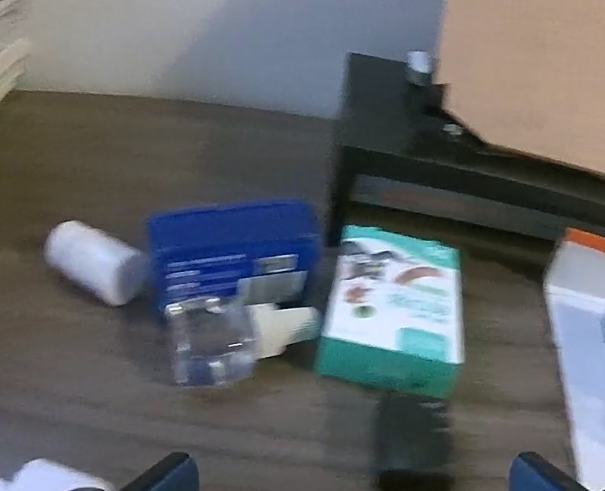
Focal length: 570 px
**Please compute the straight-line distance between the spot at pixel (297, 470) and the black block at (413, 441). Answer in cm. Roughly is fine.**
about 5cm

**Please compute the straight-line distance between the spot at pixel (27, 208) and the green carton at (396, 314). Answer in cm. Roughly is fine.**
about 27cm

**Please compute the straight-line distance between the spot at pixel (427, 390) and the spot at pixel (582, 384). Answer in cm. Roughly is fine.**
about 11cm

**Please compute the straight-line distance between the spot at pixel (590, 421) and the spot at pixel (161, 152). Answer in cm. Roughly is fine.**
about 37cm

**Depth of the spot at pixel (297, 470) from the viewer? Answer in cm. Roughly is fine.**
about 24cm

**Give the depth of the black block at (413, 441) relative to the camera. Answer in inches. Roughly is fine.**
about 9in

